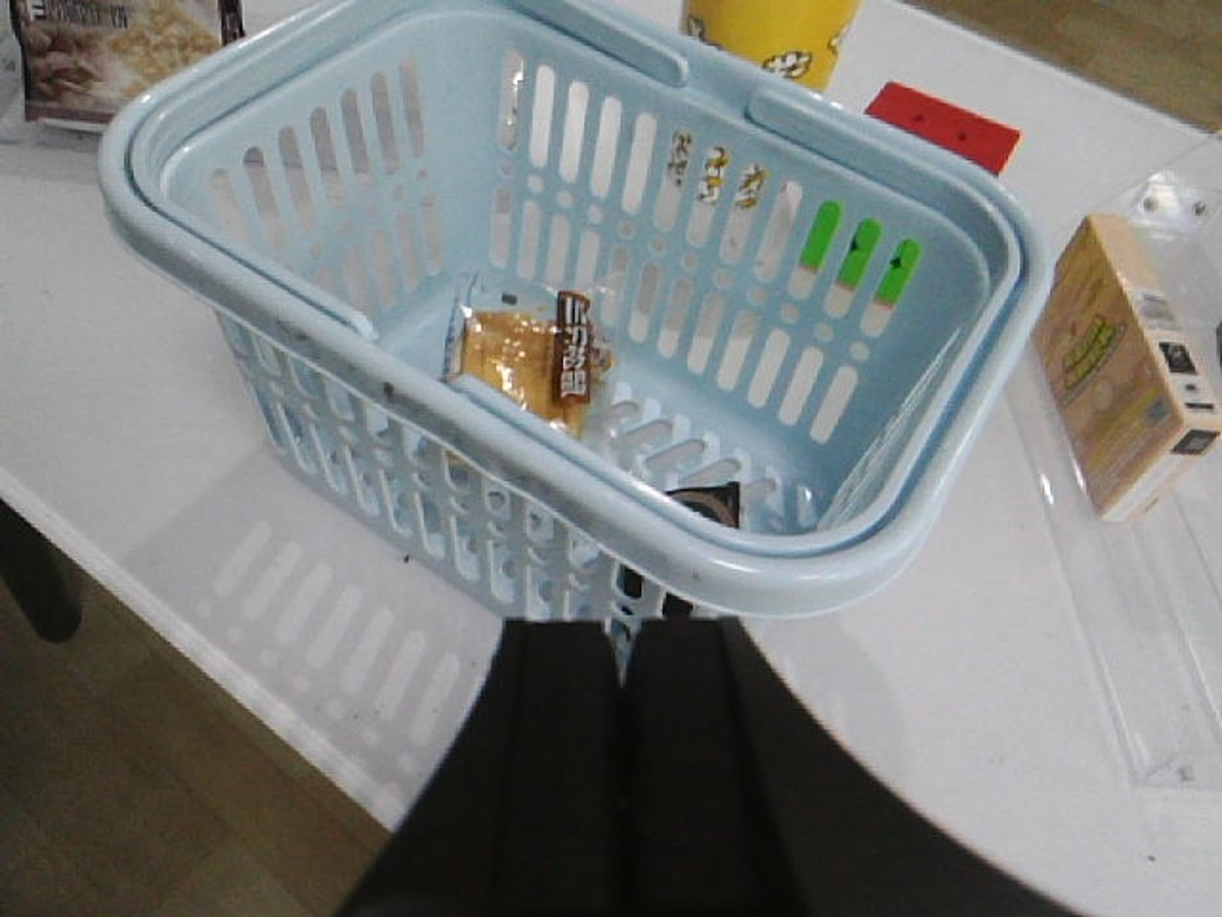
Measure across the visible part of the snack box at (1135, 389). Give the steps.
Physical size ≈ 15.8 cm
Endpoints: (1079, 227), (1169, 487)
Apparent size = √((1169 - 1079)² + (487 - 227)²) = 275 px
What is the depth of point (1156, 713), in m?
0.449
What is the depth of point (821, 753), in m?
0.085
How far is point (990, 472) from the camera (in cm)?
52.9
